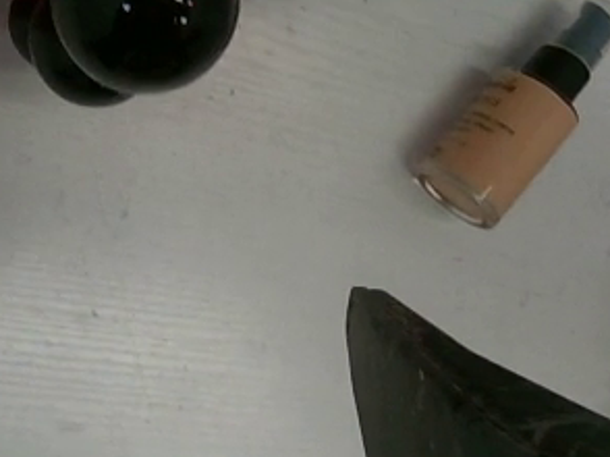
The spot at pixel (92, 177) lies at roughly 0.28 m from the camera.
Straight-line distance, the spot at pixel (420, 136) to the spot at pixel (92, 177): 0.13 m.
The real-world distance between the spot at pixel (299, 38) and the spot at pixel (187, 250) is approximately 0.09 m.
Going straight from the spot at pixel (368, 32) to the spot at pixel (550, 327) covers 0.16 m.
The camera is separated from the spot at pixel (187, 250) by 0.30 m.
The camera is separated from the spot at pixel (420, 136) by 0.33 m.
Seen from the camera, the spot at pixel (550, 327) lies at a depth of 0.38 m.
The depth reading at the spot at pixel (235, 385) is 0.32 m.
